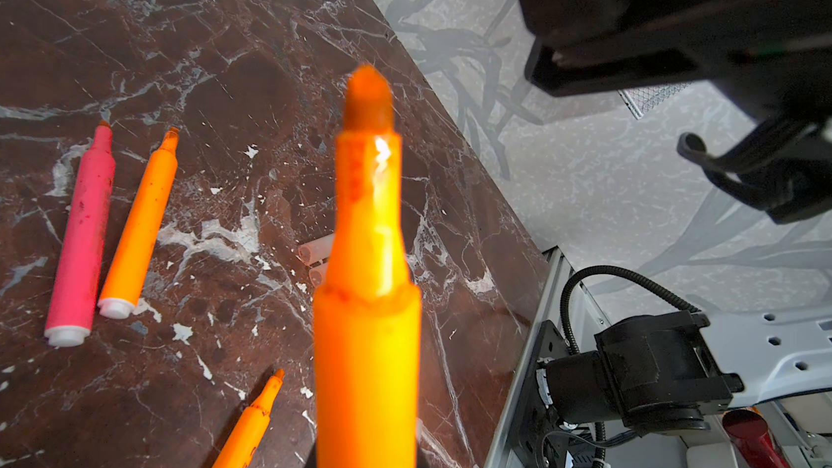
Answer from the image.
If a tool must reach the pink pen at 80,258 from the side not facing the orange pen at 368,305, is that right or left, from the camera's view?

left

Suppose the pink pen at 80,258 and the orange pen at 368,305 trade spots. Would the pink pen at 80,258 then be the one farther left in the image?

no

If the orange pen at 368,305 were moved to exactly where the pink pen at 80,258 is, would it look bigger in the photo?

no

For which would a laser rangefinder at the camera measure a longer light flight time: the orange pen at 368,305 or the pink pen at 80,258?

the pink pen

